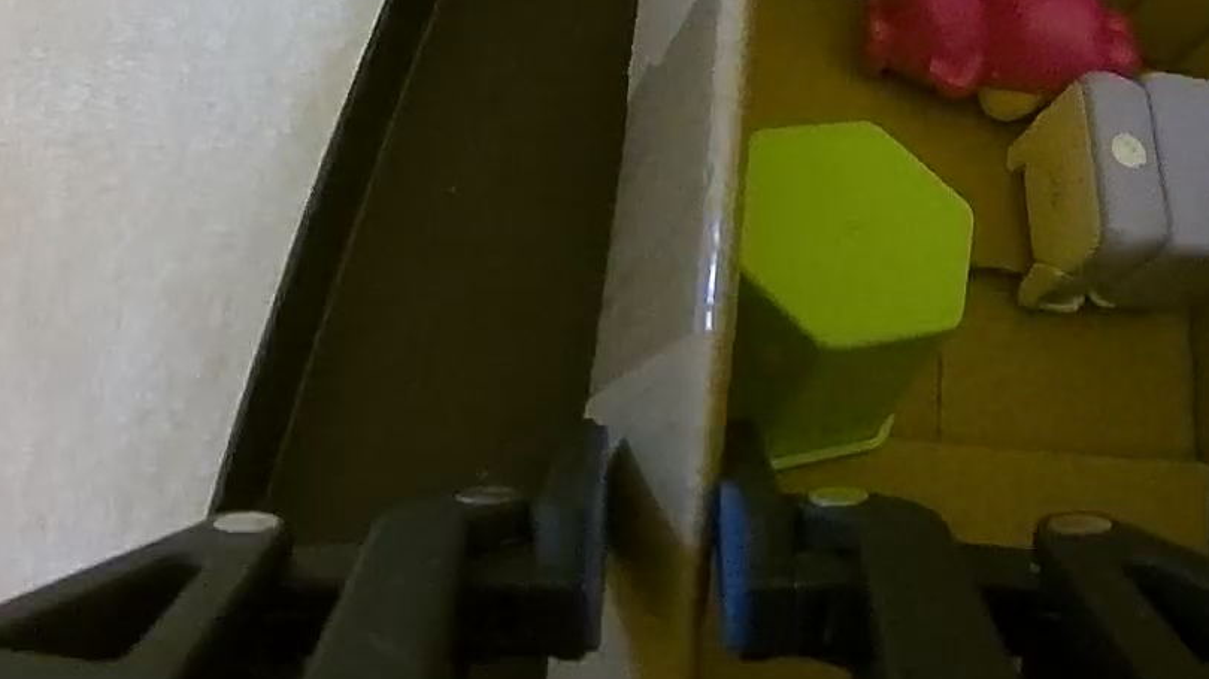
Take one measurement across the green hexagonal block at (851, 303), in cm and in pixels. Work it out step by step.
Physical size ≈ 6.3 cm
Endpoints: (841, 455), (863, 123)
Size in pixels = sqrt((863 - 841)^2 + (455 - 123)^2) = 333 px
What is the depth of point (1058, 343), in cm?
24.0
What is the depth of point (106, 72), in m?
0.24
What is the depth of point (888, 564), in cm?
8.8
